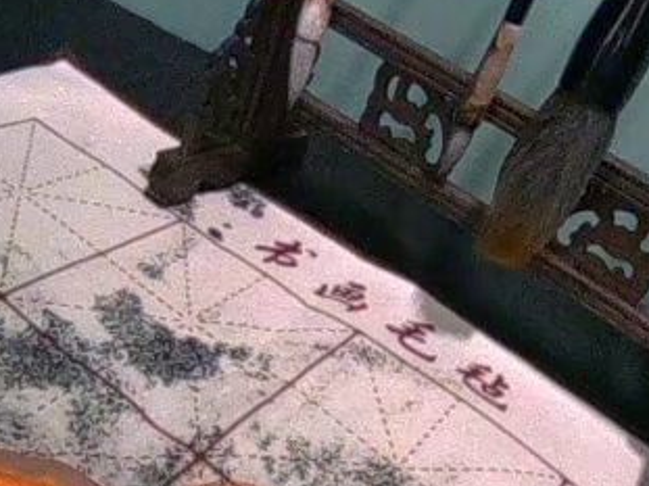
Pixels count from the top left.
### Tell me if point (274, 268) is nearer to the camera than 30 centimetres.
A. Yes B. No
B

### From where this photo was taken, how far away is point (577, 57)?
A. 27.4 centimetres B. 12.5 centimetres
A

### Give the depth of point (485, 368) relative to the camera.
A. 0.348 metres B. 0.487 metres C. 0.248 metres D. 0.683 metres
A

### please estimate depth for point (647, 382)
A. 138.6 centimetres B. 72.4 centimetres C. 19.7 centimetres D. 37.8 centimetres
D

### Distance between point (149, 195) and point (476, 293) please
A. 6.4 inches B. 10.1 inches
A

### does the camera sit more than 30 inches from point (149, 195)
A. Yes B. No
B

